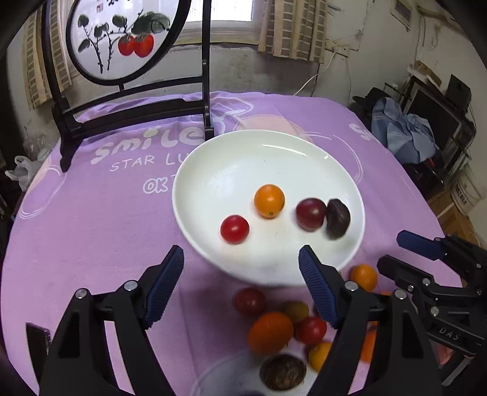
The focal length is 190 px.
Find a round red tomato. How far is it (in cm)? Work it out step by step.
Pixel: (234, 230)
Opposite edges: (224, 219), (244, 239)
Size in the image = sqrt((244 - 224)^2 + (239 - 219)^2) = 28 px
Physical size ≈ 3.0 cm
Distance from the camera = focal length * physical size / size in the image = 190 * 3.0 / 28 = 20.4 cm
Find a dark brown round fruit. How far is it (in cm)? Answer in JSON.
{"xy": [337, 212], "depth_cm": 19.4}
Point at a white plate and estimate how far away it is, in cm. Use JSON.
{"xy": [217, 182], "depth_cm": 26.1}
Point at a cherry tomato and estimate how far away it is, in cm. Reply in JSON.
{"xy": [249, 301], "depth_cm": 15.2}
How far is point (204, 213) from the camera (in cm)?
22.4
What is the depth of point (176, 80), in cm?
28.3
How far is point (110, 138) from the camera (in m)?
0.327
